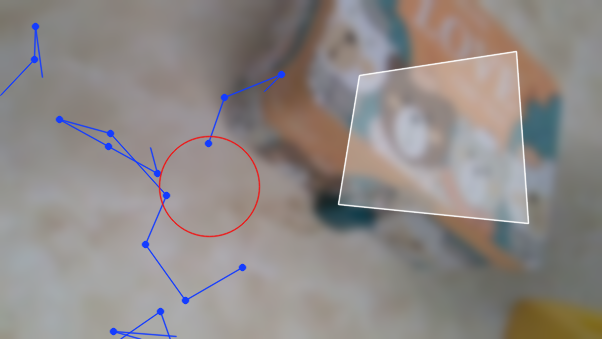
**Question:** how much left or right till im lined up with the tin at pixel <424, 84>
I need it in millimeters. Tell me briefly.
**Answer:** Just about 97 millimeters to the right.

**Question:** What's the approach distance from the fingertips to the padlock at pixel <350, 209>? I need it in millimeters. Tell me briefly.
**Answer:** Roughly 177 millimeters.

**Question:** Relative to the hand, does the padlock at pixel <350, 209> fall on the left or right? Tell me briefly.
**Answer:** Easy: right.

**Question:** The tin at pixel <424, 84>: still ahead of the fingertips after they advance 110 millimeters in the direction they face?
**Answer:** Yes

